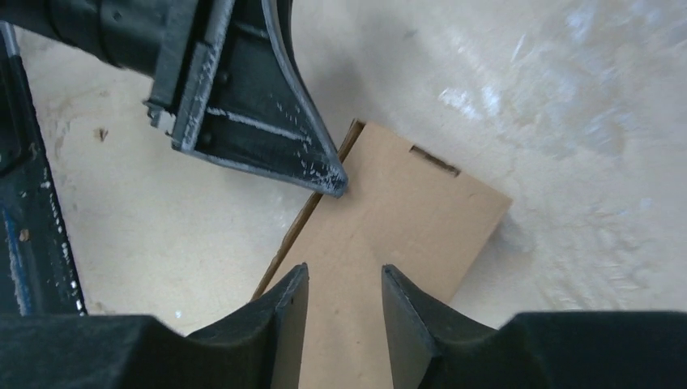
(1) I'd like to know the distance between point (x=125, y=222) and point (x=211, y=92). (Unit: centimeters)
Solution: 22.4 cm
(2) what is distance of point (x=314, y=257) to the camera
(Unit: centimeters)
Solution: 20.5 cm
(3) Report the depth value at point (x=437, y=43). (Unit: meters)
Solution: 0.251 m
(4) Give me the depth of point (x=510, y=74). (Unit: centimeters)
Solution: 23.3 cm
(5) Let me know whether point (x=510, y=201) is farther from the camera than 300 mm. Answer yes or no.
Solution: no
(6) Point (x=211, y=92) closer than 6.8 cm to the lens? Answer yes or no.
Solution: no
